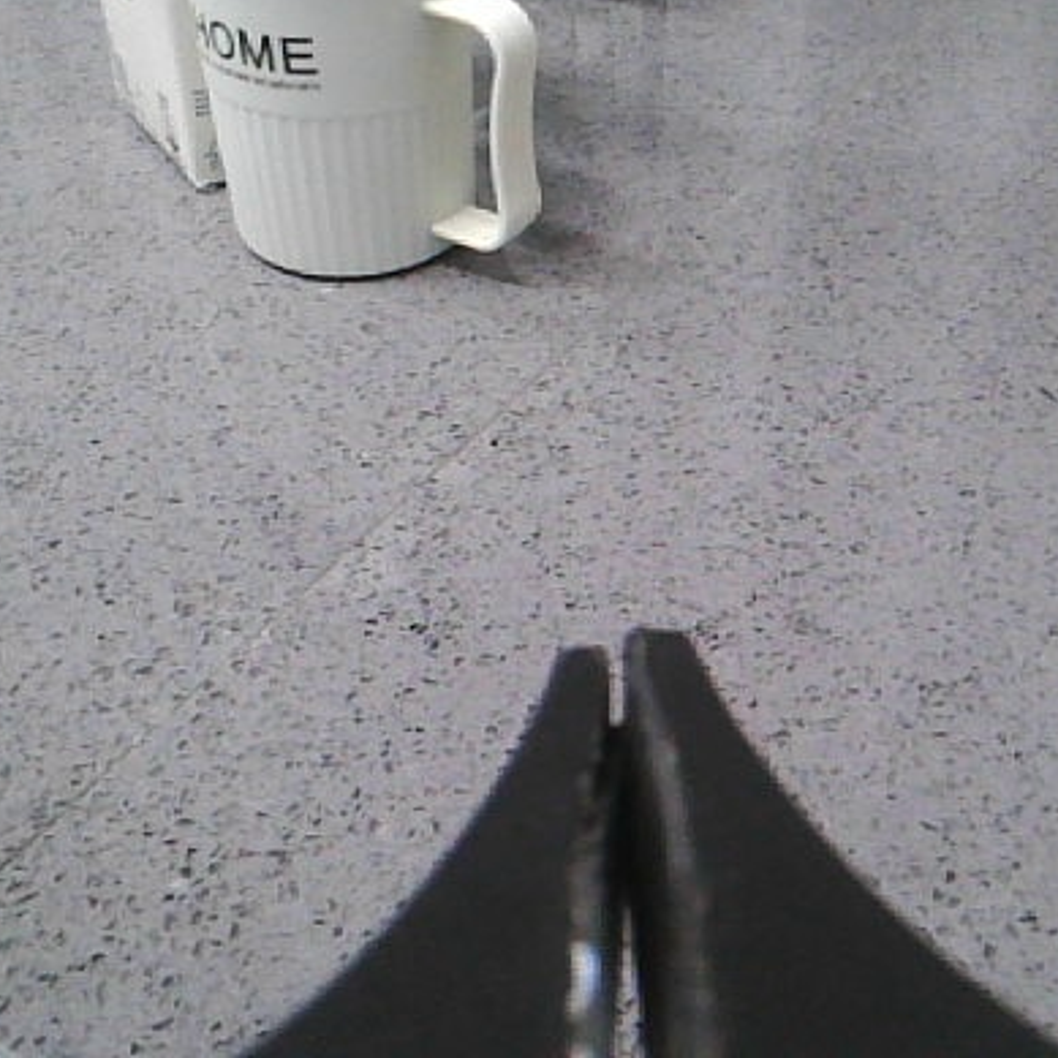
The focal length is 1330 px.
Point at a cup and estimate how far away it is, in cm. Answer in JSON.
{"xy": [341, 17], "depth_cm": 34.0}
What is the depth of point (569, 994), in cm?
6.7
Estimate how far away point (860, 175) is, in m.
0.455
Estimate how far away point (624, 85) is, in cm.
51.4
